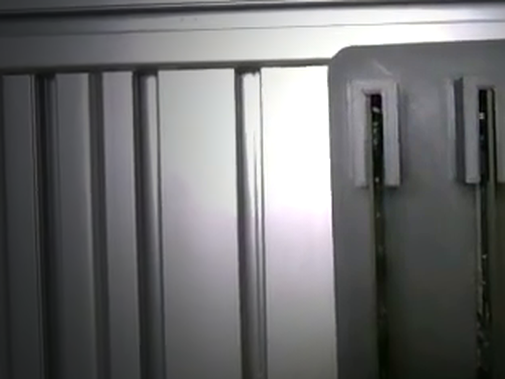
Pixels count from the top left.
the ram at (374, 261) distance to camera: 22 centimeters
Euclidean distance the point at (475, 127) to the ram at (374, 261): 6 centimeters
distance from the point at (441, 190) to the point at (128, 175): 12 centimeters
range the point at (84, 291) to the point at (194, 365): 5 centimeters
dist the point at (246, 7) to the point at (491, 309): 14 centimeters
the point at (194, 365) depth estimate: 25 centimeters
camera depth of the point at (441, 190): 22 centimeters
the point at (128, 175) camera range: 25 centimeters
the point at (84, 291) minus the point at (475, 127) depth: 6 centimeters
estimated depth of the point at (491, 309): 22 centimeters
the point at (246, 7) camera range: 24 centimeters
